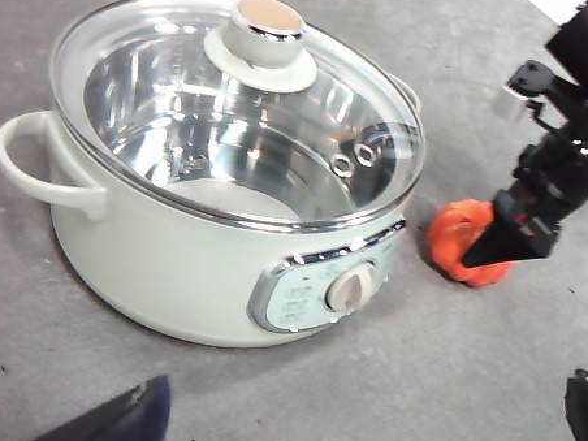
> If someone behind the camera can't find the orange pumpkin, should I say check to the left or right of the knob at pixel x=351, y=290?
Right
> If a cursor moved straight across the picture from right to left, would it pass the lid before the knob?
No
> Scanning the image from left to right, is the orange pumpkin passed before the lid?
No
